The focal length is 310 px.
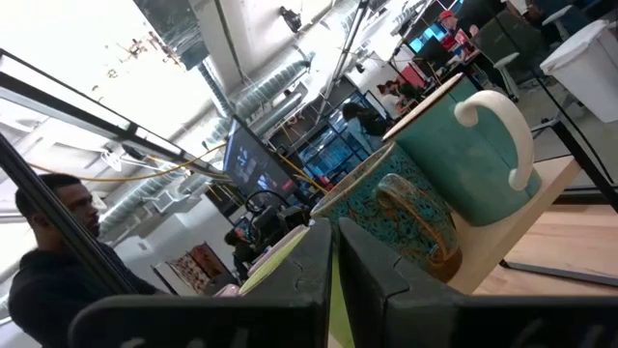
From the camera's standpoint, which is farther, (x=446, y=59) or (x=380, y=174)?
(x=446, y=59)

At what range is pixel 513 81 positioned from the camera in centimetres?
298.4

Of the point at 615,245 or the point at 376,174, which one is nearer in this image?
the point at 376,174

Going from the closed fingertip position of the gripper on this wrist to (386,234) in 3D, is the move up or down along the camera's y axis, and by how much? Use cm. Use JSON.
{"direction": "down", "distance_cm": 2.6}

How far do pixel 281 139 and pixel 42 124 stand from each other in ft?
10.34

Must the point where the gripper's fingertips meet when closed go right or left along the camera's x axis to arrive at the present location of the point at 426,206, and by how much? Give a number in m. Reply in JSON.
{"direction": "right", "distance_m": 0.078}

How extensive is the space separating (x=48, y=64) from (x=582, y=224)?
315.8 cm

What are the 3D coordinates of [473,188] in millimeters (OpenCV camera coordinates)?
(142, 12, 264)

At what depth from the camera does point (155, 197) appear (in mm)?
4754

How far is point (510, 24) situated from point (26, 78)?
12.197 feet

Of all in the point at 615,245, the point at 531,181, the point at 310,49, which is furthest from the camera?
the point at 310,49

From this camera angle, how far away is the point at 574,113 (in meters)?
2.92

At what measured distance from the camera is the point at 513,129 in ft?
0.74

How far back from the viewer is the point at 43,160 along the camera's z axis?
339.2 centimetres

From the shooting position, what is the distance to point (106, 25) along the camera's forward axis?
8.089 feet

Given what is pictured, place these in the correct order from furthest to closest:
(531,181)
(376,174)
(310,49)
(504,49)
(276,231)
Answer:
1. (310,49)
2. (504,49)
3. (276,231)
4. (531,181)
5. (376,174)

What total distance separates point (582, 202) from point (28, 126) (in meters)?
3.89

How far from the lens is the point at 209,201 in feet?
16.59

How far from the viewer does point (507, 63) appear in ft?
9.51

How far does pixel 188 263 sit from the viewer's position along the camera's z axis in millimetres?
4907

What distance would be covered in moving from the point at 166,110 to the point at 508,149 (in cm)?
426.3

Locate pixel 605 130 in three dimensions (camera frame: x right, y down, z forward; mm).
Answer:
(2224, -328, 2303)

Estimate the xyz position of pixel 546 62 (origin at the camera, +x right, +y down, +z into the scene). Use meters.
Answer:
(1.870, -0.879, 2.416)

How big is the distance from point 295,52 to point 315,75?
1.551 feet

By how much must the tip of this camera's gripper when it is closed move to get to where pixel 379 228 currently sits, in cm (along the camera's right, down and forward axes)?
(4.5, 2.2, 12.8)

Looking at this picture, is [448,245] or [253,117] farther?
[253,117]

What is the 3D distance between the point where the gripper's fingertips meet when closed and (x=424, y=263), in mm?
165
